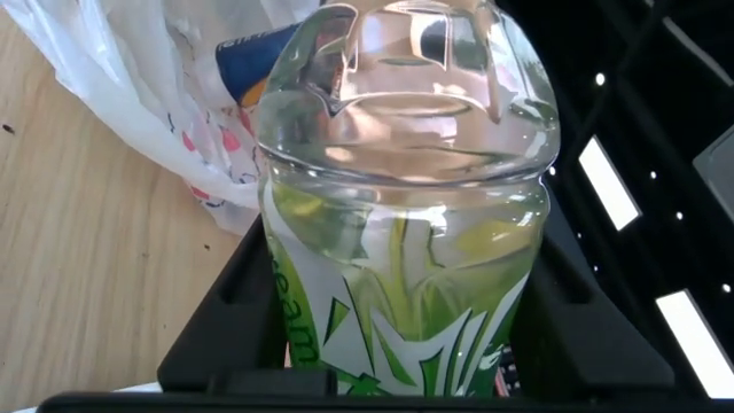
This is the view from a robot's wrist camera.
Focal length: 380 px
Distance, pixel <170, 257> to pixel <84, 138> in metres? Number only.
=> 0.078
Let me know the depth of pixel <41, 96>. (Unit: metres) Number only.
=> 0.169
If you measured from the camera, how much farther would pixel <212, 215> be than pixel <84, 138> in metres? Number only.
=> 0.095
What's the as-the-crow-flies distance from pixel <117, 171> to pixel <107, 344> in metres? Number only.
=> 0.090
What's the depth to pixel <107, 344> in metres? Number only.
=> 0.163
I need the actual distance from pixel <41, 96> to pixel <212, 215>, not the on-screen one. (Unit: metres) Number only.
=> 0.129
As seen in the photo, which lies farther from the camera: pixel <170, 257> or pixel <44, 148>?
=> pixel <170, 257>
Along the viewing direction, how far away is pixel <117, 171> in metres? Number only.
=> 0.200
